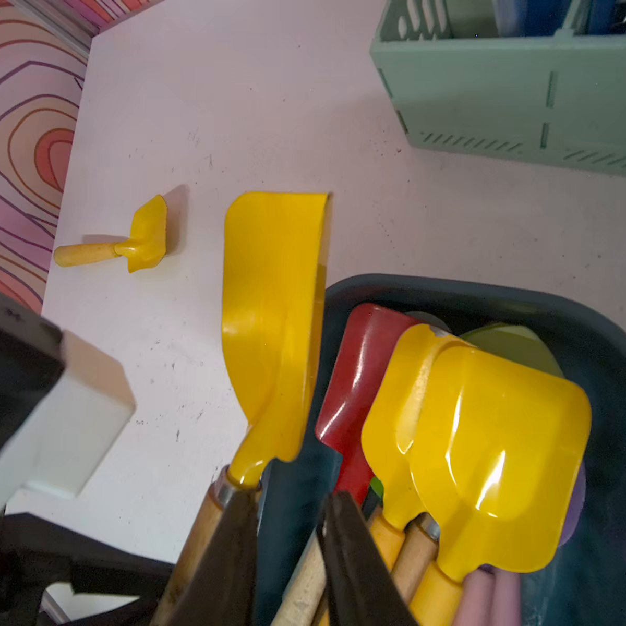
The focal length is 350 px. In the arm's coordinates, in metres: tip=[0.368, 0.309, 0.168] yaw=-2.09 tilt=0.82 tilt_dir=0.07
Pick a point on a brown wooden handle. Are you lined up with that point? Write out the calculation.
Brown wooden handle: pixel (420, 549)
Spot straight below the gripper: (400, 453)
Offset right in the image ≈ 0.004 m
Offset up in the image ≈ -0.046 m
Image right, in the arm's axes = (cos(yaw), sin(yaw)) = (cos(-2.09), sin(-2.09)) = (-0.496, -0.868)
Image up, in the arm's axes = (-sin(yaw), cos(yaw)) = (0.868, -0.496)
Move = offset right · image right + offset up · image up = 0.004 · (-0.496, -0.868) + (-0.046) · (0.868, -0.496) = (-0.042, 0.019) m
Goal = tip + move = (0.368, 0.309) + (-0.042, 0.019) = (0.326, 0.328) m
Distance to move = √((-0.042)² + 0.019²) = 0.046 m
Lined up (within 0.02 m)? 0.046 ≥ 0.02, so no
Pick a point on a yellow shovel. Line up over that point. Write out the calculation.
Yellow shovel: pixel (145, 249)
Spot straight below the gripper: (400, 453)
Offset right in the image ≈ -0.279 m
Offset up in the image ≈ 0.166 m
Image right, in the arm's axes = (cos(yaw), sin(yaw)) = (cos(-2.09), sin(-2.09)) = (-0.496, -0.868)
Image up, in the arm's axes = (-sin(yaw), cos(yaw)) = (0.868, -0.496)
Move = offset right · image right + offset up · image up = -0.279 · (-0.496, -0.868) + 0.166 · (0.868, -0.496) = (0.282, 0.160) m
Goal = tip + move = (0.368, 0.309) + (0.282, 0.160) = (0.650, 0.469) m
Distance to move = √(0.282² + 0.160²) = 0.324 m
Lined up before moving (within 0.02 m)? 0.324 ≥ 0.02, so no
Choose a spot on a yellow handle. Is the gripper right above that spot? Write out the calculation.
Yellow handle: pixel (86, 253)
Spot straight below the gripper: (400, 453)
Offset right in the image ≈ -0.383 m
Offset up in the image ≈ 0.177 m
Image right, in the arm's axes = (cos(yaw), sin(yaw)) = (cos(-2.09), sin(-2.09)) = (-0.496, -0.868)
Image up, in the arm's axes = (-sin(yaw), cos(yaw)) = (0.868, -0.496)
Move = offset right · image right + offset up · image up = -0.383 · (-0.496, -0.868) + 0.177 · (0.868, -0.496) = (0.344, 0.245) m
Goal = tip + move = (0.368, 0.309) + (0.344, 0.245) = (0.712, 0.554) m
Distance to move = √(0.344² + 0.245²) = 0.422 m
Lined up (within 0.02 m)? 0.422 ≥ 0.02, so no
